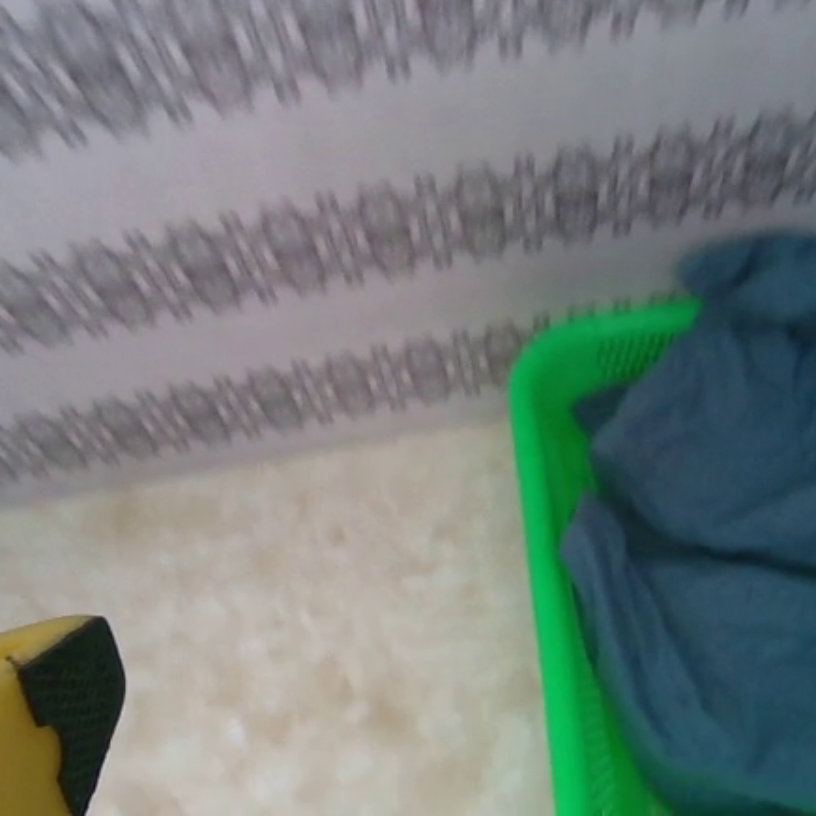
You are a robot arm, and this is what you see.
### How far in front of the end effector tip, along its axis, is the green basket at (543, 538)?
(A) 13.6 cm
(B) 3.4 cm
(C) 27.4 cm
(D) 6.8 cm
(C)

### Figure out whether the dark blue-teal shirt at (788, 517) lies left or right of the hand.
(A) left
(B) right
(B)

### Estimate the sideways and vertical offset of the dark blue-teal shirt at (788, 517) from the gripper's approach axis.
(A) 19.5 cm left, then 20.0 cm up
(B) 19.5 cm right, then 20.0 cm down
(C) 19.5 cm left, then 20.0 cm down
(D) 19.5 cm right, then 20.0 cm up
(B)

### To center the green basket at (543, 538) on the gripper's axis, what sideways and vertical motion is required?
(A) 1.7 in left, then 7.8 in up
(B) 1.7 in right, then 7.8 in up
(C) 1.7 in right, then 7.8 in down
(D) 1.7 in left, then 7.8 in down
(C)

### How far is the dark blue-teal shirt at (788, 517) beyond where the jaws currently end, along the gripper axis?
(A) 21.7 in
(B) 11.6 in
(B)

